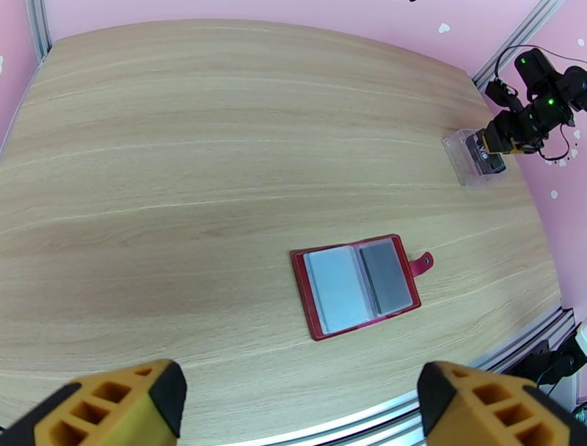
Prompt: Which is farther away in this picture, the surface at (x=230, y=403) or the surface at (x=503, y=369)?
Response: surface at (x=503, y=369)

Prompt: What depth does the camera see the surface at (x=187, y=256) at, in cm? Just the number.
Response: 32.3

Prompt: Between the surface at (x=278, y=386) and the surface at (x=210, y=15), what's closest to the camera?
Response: surface at (x=278, y=386)

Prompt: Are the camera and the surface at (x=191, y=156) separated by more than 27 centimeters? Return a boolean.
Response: True

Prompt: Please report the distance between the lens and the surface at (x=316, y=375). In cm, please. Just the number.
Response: 31.4

